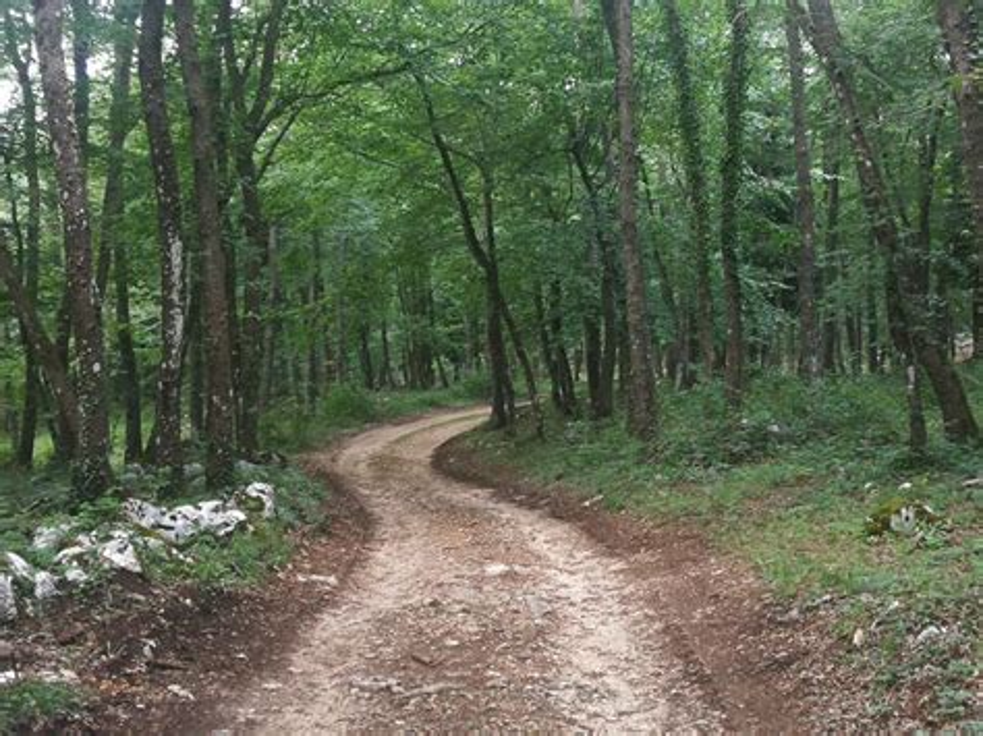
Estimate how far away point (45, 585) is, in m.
6.980
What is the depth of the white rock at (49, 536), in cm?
799.4
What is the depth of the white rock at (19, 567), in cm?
703.5
